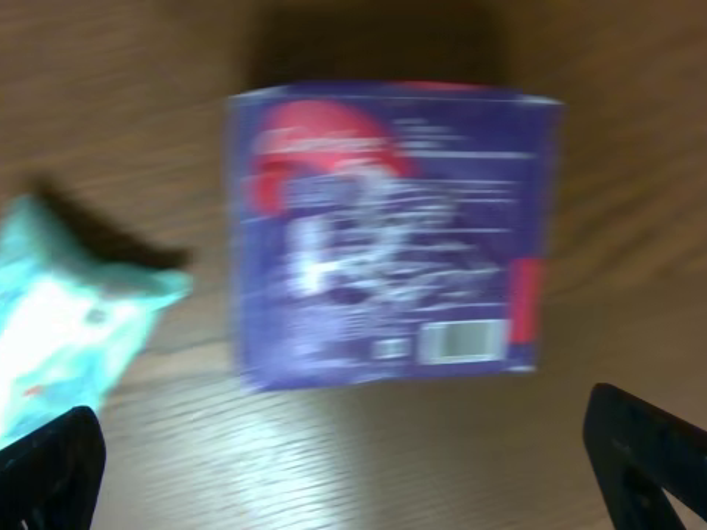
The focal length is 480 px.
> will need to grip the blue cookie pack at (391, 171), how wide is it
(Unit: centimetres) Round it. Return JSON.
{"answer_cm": 12}
